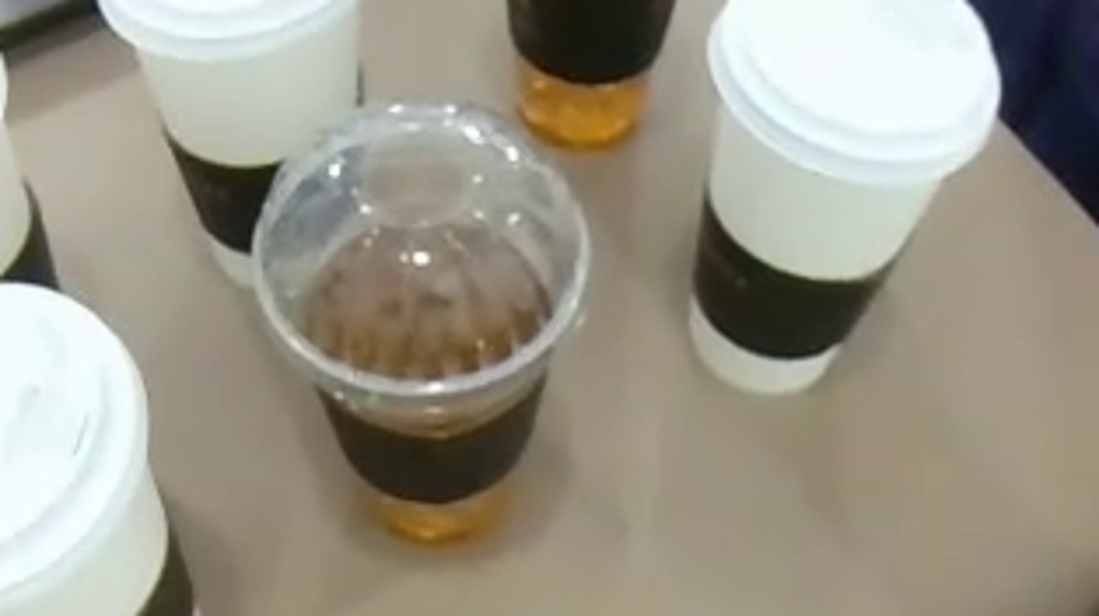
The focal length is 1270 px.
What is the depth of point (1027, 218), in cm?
55.0
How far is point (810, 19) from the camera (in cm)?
36.4
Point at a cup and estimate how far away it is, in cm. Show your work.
Pixel: (418, 250)
Opposite edges: (313, 384), (586, 226)
Span in pixels = √((586 - 313)² + (384 - 226)²) = 315 px
Real span ≈ 8.3 cm
Depth = focal length · real span / span in pixels = 1270 · 8.3 / 315 = 33.5 cm
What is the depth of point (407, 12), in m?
0.579
